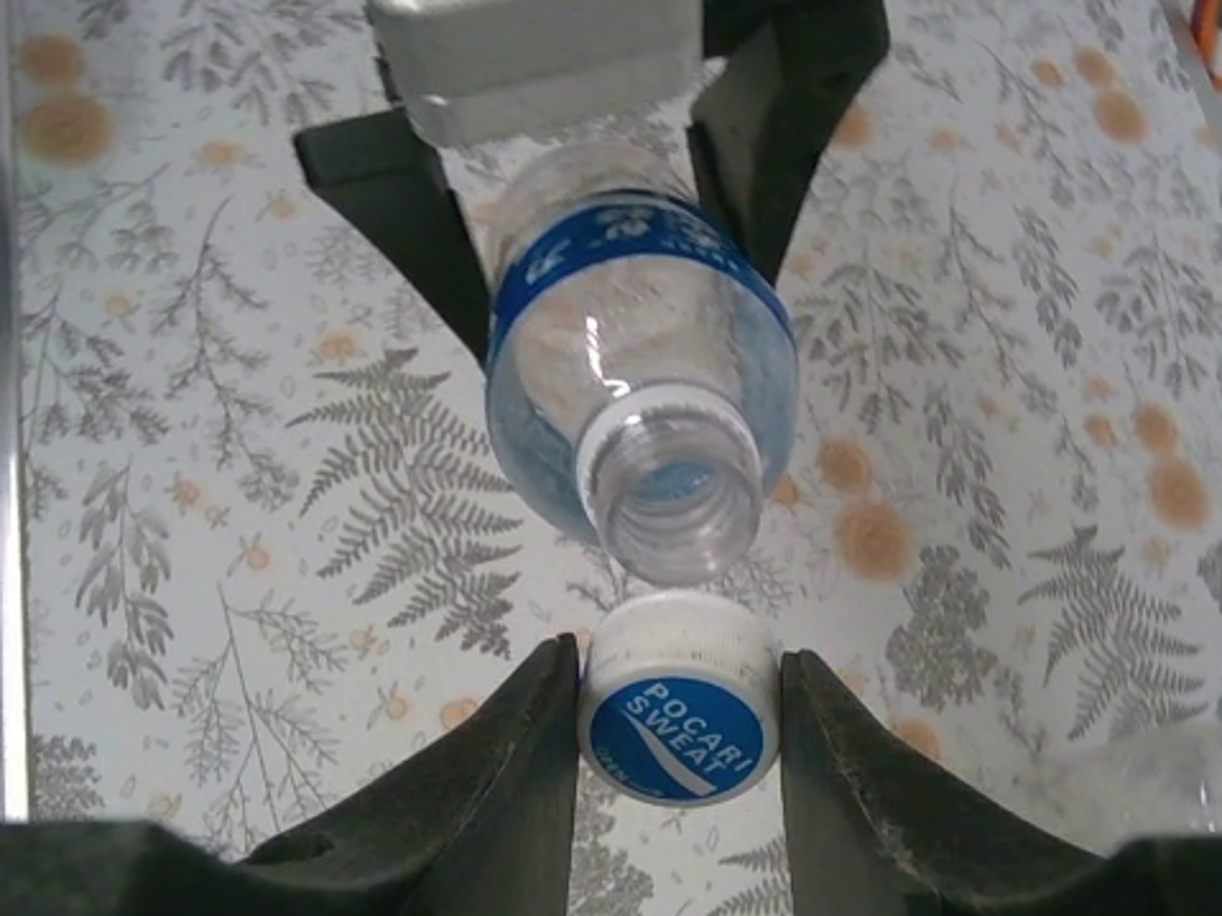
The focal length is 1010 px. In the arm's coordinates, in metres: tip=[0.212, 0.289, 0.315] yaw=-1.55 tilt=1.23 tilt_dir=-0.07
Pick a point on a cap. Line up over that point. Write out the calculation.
Cap: at (677, 731)
Spot straight below the gripper: (682, 671)
Error right in the image: about -0.002 m
Error up in the image: about -0.010 m
Image right, in the arm's axes = (cos(yaw), sin(yaw)) = (cos(-1.55), sin(-1.55)) = (0.021, -1.000)
Image up, in the arm's axes = (-sin(yaw), cos(yaw)) = (1.000, 0.021)
Move = error right * image right + error up * image up = -0.002 * (0.021, -1.000) + (-0.010) * (1.000, 0.021) = (-0.010, 0.002) m
Target = tip + move = (0.212, 0.289) + (-0.010, 0.002) = (0.202, 0.291) m
Length of the move = sqrt((-0.010)^2 + 0.002^2) = 0.010 m
Lined up already (within 0.02 m)? 0.010 < 0.02, so yes
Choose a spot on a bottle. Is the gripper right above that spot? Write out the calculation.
Bottle: at (639, 355)
Spot straight below the gripper: (682, 671)
Error right in the image: about -0.006 m
Error up in the image: about 0.057 m
Image right, in the arm's axes = (cos(yaw), sin(yaw)) = (cos(-1.55), sin(-1.55)) = (0.021, -1.000)
Image up, in the arm's axes = (-sin(yaw), cos(yaw)) = (1.000, 0.021)
Move = error right * image right + error up * image up = -0.006 * (0.021, -1.000) + 0.057 * (1.000, 0.021) = (0.057, 0.007) m
Target = tip + move = (0.212, 0.289) + (0.057, 0.007) = (0.269, 0.296) m
Length of the move = sqrt(0.057^2 + 0.007^2) = 0.057 m
Lined up (within 0.02 m)? 0.057 >= 0.02, so no
